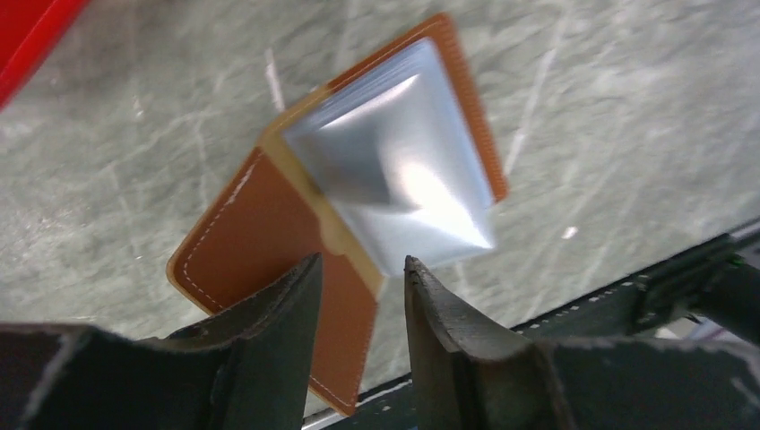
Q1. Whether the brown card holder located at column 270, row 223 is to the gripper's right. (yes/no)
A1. No.

